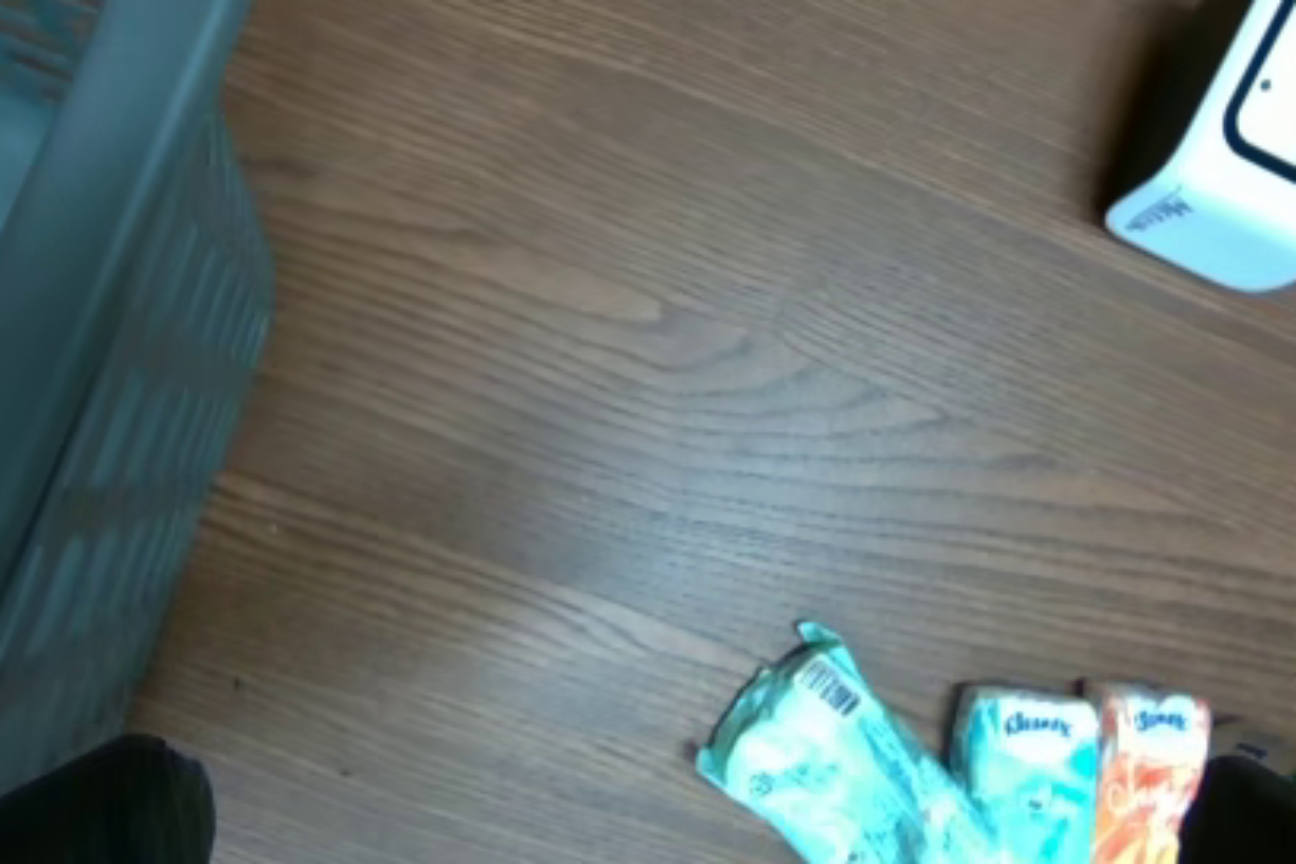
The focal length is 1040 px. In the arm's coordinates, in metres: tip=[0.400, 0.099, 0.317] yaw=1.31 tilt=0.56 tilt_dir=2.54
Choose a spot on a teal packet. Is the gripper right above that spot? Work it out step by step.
Teal packet: pixel (849, 792)
Spot straight below the gripper: (520, 570)
Gap right in the image ≈ 0.128 m
Gap up in the image ≈ -0.086 m
Image right, in the arm's axes = (cos(yaw), sin(yaw)) = (cos(1.31), sin(1.31)) = (0.258, 0.966)
Image up, in the arm's axes = (-sin(yaw), cos(yaw)) = (-0.966, 0.258)
Move = gap right × image right + gap up × image up = 0.128 × (0.258, 0.966) + (-0.086) × (-0.966, 0.258) = (0.116, 0.101) m
Goal = tip + move = (0.400, 0.099) + (0.116, 0.101) = (0.516, 0.200) m
Length of the move = √(0.116² + 0.101²) = 0.154 m
Lined up (within 0.02 m)? 0.154 ≥ 0.02, so no
